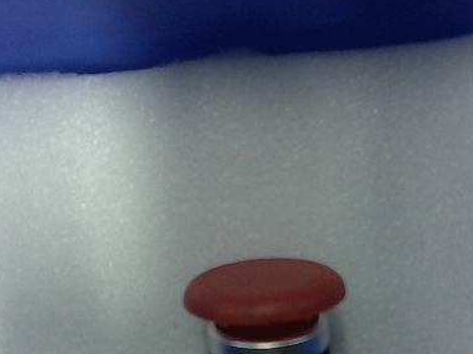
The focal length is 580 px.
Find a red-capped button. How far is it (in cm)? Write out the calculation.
Pixel: (269, 292)
Endpoints: (185, 293), (344, 293)
Size in pixels = 344 - 185 = 159 px
Actual size ~ 3.7 cm
Depth = focal length * actual size / size in pixels = 580 * 3.7 / 159 = 13.5 cm
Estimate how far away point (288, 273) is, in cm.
14.5
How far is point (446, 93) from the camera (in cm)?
15.7
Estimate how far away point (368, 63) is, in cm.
15.7
